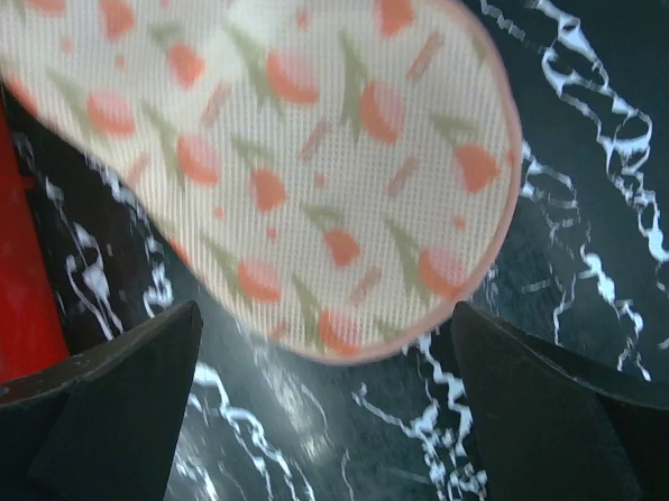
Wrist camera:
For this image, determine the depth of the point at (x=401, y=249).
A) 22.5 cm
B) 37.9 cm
A)
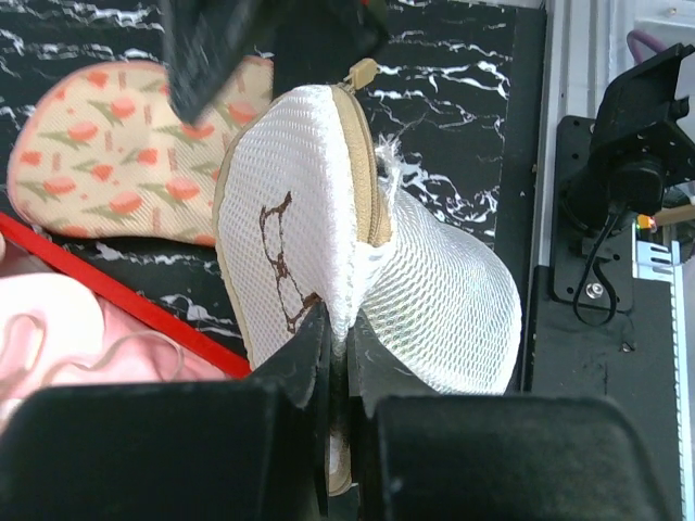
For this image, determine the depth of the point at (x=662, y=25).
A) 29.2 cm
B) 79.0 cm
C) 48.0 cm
C)
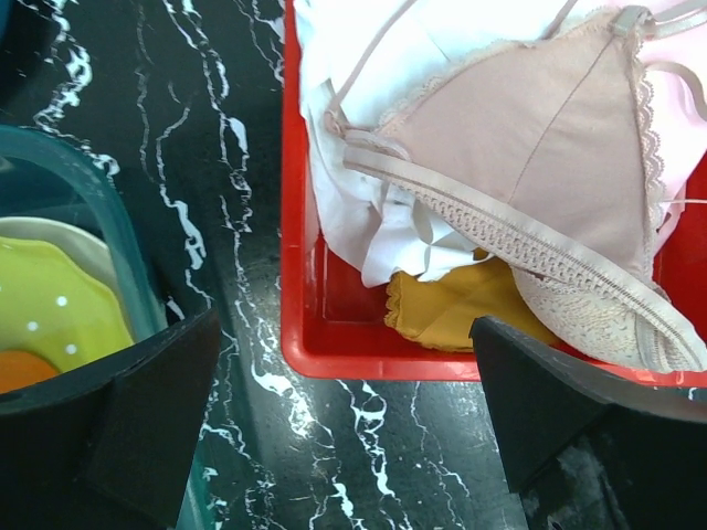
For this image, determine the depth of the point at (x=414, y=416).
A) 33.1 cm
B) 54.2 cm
A)
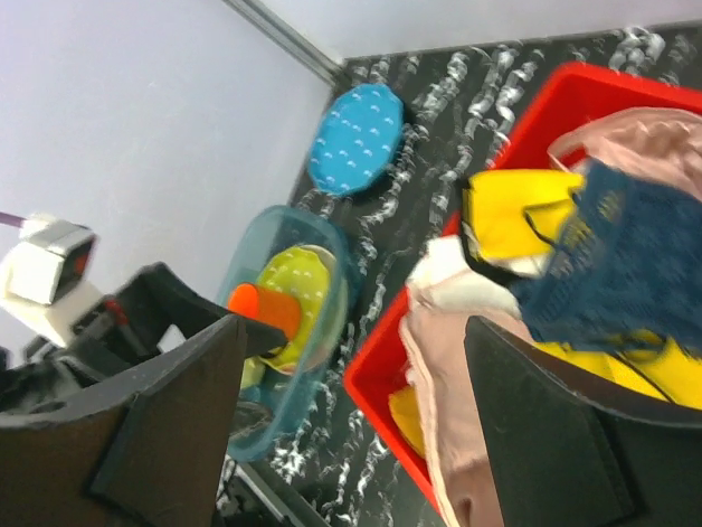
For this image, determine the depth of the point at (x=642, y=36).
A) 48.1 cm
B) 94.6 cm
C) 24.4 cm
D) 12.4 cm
A)
